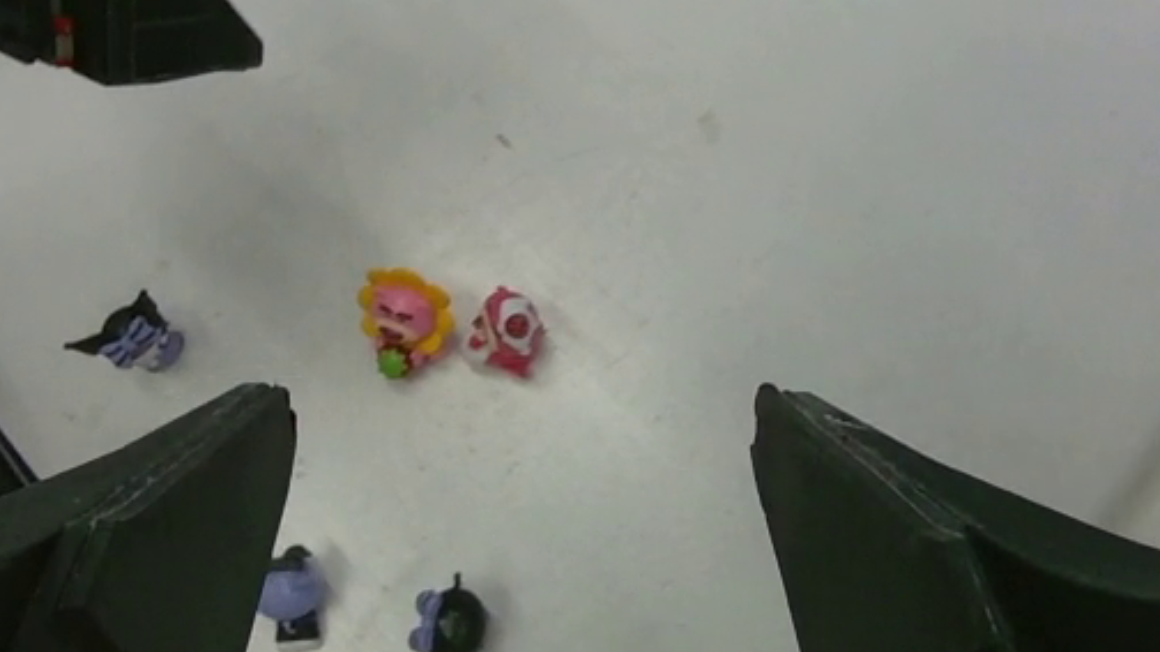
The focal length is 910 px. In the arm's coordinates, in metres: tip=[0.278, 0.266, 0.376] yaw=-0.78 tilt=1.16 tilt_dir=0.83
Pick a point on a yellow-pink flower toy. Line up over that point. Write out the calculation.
Yellow-pink flower toy: at (401, 319)
Going straight down, the gripper lands at: (578, 474)
Offset right in the picture ≈ -0.094 m
Offset up in the picture ≈ 0.080 m
Picture right, in the arm's axes = (cos(yaw), sin(yaw)) = (cos(-0.78), sin(-0.78)) = (0.711, -0.703)
Picture up, in the arm's axes = (-sin(yaw), cos(yaw)) = (0.703, 0.711)
Move = offset right × picture right + offset up × picture up = -0.094 × (0.711, -0.703) + 0.080 × (0.703, 0.711) = (-0.011, 0.123) m
Goal = tip + move = (0.278, 0.266) + (-0.011, 0.123) = (0.267, 0.389) m
Length of the move = √((-0.011)² + 0.123²) = 0.123 m
Lined up before moving (within 0.02 m)? 0.123 ≥ 0.02, so no
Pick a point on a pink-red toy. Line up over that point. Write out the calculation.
Pink-red toy: at (509, 330)
Going straight down, the gripper lands at: (578, 474)
Offset right in the picture ≈ -0.034 m
Offset up in the picture ≈ 0.072 m
Picture right, in the arm's axes = (cos(yaw), sin(yaw)) = (cos(-0.78), sin(-0.78)) = (0.711, -0.703)
Picture up, in the arm's axes = (-sin(yaw), cos(yaw)) = (0.703, 0.711)
Move = offset right × picture right + offset up × picture up = -0.034 × (0.711, -0.703) + 0.072 × (0.703, 0.711) = (0.026, 0.075) m
Goal = tip + move = (0.278, 0.266) + (0.026, 0.075) = (0.304, 0.341) m
Length of the move = √(0.026² + 0.075²) = 0.079 m
Lined up before moving (within 0.02 m)? 0.079 ≥ 0.02, so no
